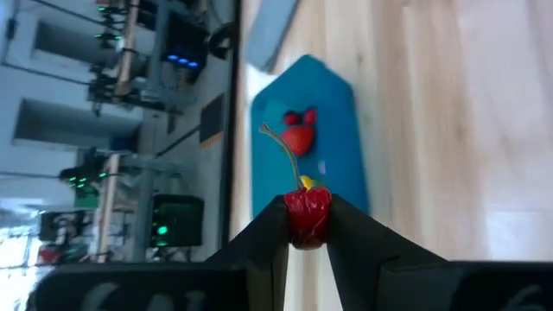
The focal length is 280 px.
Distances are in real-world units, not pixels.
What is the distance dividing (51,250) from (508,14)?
379.9 cm

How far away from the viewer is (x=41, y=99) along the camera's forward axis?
3.46 m

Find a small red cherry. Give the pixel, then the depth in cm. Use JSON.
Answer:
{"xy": [307, 216], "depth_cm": 9.6}

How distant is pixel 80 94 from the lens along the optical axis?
3.69 meters

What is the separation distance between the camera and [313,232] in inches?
3.75

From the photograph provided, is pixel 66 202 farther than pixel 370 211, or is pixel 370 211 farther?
pixel 66 202

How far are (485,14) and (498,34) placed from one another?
0.02 m

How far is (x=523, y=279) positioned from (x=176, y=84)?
397.0 cm

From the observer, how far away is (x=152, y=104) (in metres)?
3.61

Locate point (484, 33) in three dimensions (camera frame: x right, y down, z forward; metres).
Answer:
(0.160, -0.097, 0.216)

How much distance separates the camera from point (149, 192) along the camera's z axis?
2.65 meters

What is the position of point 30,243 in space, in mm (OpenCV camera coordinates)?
(-2756, 944, 3068)

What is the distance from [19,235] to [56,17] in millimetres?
2548

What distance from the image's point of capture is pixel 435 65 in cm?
24.4

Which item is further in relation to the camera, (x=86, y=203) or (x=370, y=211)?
(x=86, y=203)

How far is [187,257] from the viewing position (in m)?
2.90

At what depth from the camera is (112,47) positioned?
3355 mm

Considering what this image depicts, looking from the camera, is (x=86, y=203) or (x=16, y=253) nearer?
(x=86, y=203)
